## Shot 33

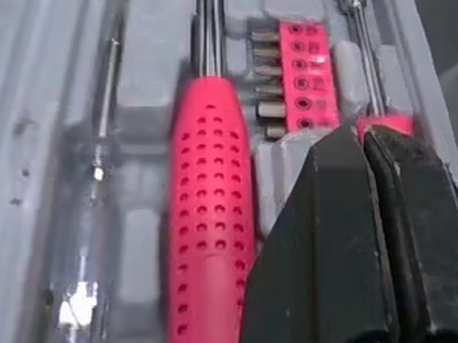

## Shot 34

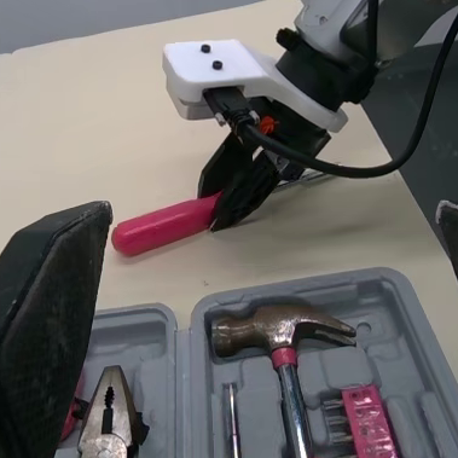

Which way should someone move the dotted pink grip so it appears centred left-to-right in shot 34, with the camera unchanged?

Right

